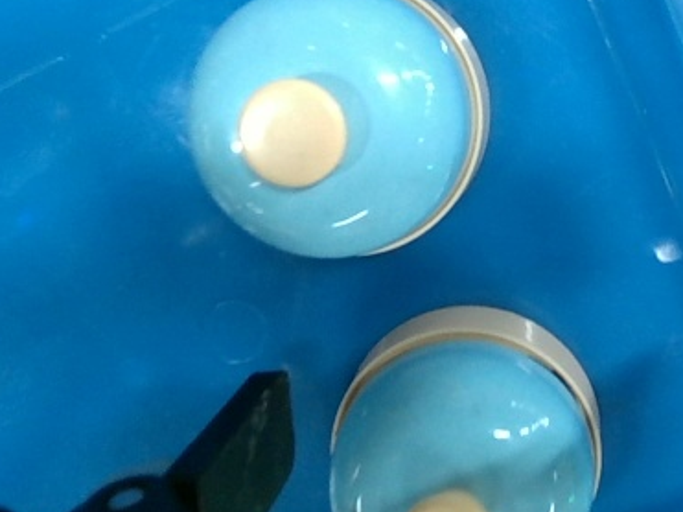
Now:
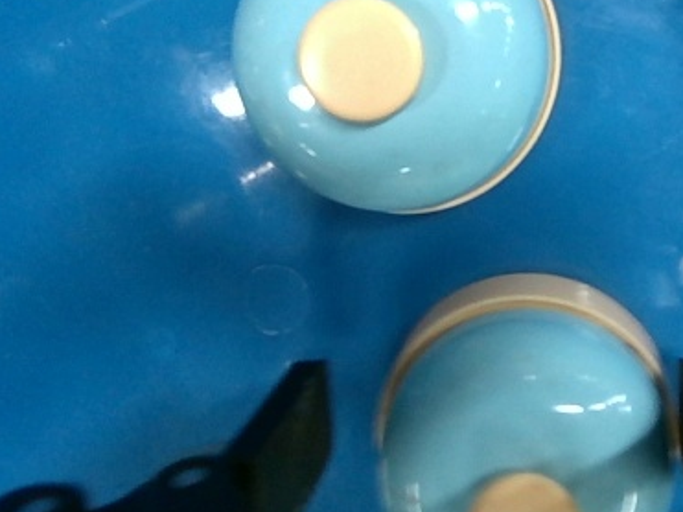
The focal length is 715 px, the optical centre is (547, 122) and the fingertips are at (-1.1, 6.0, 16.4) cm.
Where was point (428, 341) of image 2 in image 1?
[376, 368]
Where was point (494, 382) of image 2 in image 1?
[428, 409]
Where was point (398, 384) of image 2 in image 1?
[349, 405]
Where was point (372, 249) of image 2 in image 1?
[328, 281]
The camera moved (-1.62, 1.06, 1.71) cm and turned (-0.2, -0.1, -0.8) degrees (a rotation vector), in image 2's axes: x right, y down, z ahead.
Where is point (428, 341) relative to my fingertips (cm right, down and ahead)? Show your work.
Same point in image 1: (376, 368)
Lens distortion: small
Corrected for the turn = (376, 368) rotated by (0.2, 0.1, 0.8) degrees = (374, 363)
Disparity in x = 374 - 428 = -54 px
Pixels from centre = 374 - 547 = -173 px
Depth = (focal length × move right - pixels from centre × move ahead) / disparity = (715 × (-1.62) - (-173) × 1.71) / (-54) = (-1158.3 - (-295.83)) / (-54) = -862.47 / (-54) = 16.0 cm
Right of the camera = (x - centre x) × depth / focal length = (428 - 547) × 16.0 / 715 = -2.7 cm
Down from the camera = (y - centre y) × depth / focal length = (341 - 122) × 16.0 / 715 = 4.9 cm
Offset = (right, down, depth) - fingertips = (-2.7, 4.9, 16.0) - (-1.1, 6.0, 16.4) = (-1.6, -1.1, -0.4) cm
Would the fingertips close on that exact spot? maybe
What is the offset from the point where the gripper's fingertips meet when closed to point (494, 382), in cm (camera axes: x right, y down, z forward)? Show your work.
Same point in image 1: (428, 409)
Lens distortion: small
Corrected for the turn = (428, 409) rotated by (0.2, 0.1, 0.8) degrees = (425, 404)
Disparity in x = 425 - 494 = -69 px
Pixels from centre = 425 - 547 = -122 px
Depth = (focal length × move right - pixels from centre × move ahead) / disparity = (715 × (-1.62) - (-122) × 1.71) / (-69) = (-1158.3 - (-208.62)) / (-69) = -949.68 / (-69) = 13.8 cm
Right of the camera = (x - centre x) × depth / focal length = (494 - 547) × 13.8 / 715 = -1.0 cm
Down from the camera = (y - centre y) × depth / focal length = (382 - 122) × 13.8 / 715 = 5.0 cm
Offset = (right, down, depth) - fingertips = (-1.0, 5.0, 13.8) - (-1.1, 6.0, 16.4) = (0.1, -1.0, -2.6) cm
Would the fingertips close on that exact spot? maybe
